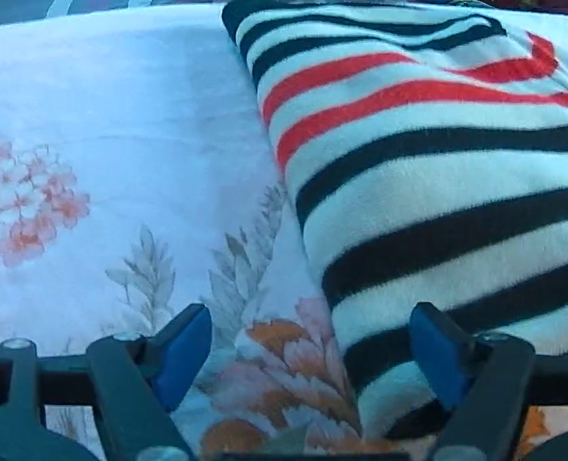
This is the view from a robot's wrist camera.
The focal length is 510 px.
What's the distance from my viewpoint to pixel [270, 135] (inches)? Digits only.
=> 10.0
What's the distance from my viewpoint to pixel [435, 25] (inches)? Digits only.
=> 12.2
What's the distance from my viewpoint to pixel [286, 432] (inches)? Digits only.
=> 6.5
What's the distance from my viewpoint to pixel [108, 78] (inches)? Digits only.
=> 12.0
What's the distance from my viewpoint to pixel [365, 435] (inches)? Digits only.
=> 6.3
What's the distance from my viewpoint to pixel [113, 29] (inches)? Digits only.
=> 13.9
